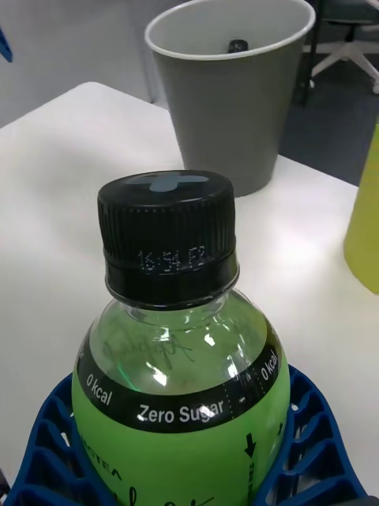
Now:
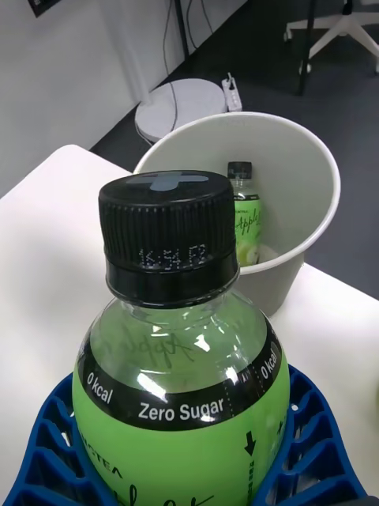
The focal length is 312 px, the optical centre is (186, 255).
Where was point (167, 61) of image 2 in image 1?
hidden
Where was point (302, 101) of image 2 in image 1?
[304, 111]
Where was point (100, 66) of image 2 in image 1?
[122, 61]
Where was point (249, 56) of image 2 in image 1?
hidden
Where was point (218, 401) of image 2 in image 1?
moved
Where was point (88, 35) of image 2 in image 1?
[115, 31]
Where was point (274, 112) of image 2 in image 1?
hidden
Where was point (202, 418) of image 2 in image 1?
moved
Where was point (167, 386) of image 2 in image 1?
moved
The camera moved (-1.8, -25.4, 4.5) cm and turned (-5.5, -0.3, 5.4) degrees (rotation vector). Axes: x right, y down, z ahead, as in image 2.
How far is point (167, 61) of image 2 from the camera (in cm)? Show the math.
In image 1: hidden, so can't triangulate
Depth: about 202.2 cm
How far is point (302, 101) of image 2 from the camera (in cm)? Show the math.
In image 1: (304, 111)
Lens distortion: small
Corrected for the turn = (304, 111) rotated by (5.5, 0.3, -5.4) degrees = (296, 61)
Disparity in y = 61 - 101 = -40 px
Pixels from centre = 61 - 255 = -194 px
Depth = (focal length * move down - pixels from centre * move ahead) / disparity = (312 * (-25.4) - (-194) * 4.5) / (-40) = (-7924.8 - (-873)) / (-40) = -7051.8 / (-40) = 176.3 cm
